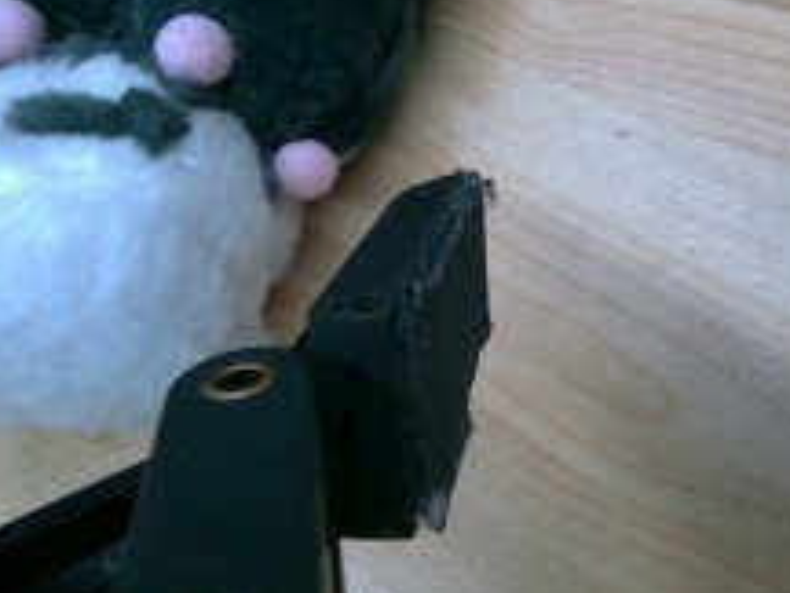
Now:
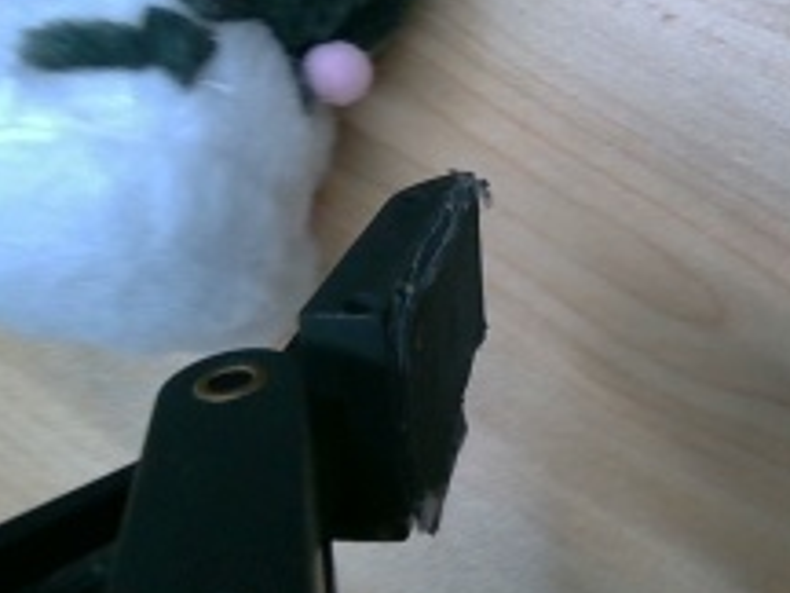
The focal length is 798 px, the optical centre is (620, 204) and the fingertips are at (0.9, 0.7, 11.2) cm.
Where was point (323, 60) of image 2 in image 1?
[292, 154]
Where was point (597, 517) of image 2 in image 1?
out of view
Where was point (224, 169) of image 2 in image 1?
[178, 232]
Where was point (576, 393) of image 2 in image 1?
[519, 491]
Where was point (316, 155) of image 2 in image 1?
[276, 245]
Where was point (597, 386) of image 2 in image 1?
[542, 483]
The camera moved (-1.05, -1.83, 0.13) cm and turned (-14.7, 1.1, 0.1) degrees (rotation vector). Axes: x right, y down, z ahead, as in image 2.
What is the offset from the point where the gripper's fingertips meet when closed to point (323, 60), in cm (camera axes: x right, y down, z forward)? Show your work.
Match in image 1: (292, 154)
Lens distortion: small
Without the rotation = (292, 154) rotated by (14.7, -1.1, -0.1) degrees = (256, -60)
Disparity in y = -60 - 60 = -120 px
Pixels from centre = -60 - 204 = -264 px
Depth = (focal length · move down - pixels from centre · move ahead) / disparity = (798 · (-1.83) - (-264) · 0.13) / (-120) = (-1460.34 - (-34.32)) / (-120) = -1426.02 / (-120) = 11.9 cm
Right of the camera = (x - centre x) · depth / focal length = (323 - 620) · 11.9 / 798 = -4.4 cm
Down from the camera = (y - centre y) · depth / focal length = (60 - 204) · 11.9 / 798 = -2.1 cm
From the fingertips = (right, down, depth) - fingertips = (-4.4, -2.1, 11.9) - (0.9, 0.7, 11.2) = (-5.3, -2.8, 0.7) cm
Between the fingers? no
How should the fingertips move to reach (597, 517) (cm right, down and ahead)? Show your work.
Match in image 1: out of view, so can't triangulate
Estimated depth ≈ 12.1 cm
Right of the camera = (x - centre x) · depth / focal length = (597 - 620) · 12.1 / 798 = -0.3 cm
Down from the camera = (y - centre y) · depth / focal length = (517 - 204) · 12.1 / 798 = 4.7 cm
From the fingertips = (right, down, depth) - fingertips = (-0.3, 4.7, 12.1) - (0.9, 0.7, 11.2) = (-1.2, 4.0, 0.9) cm
Between the fingers? no
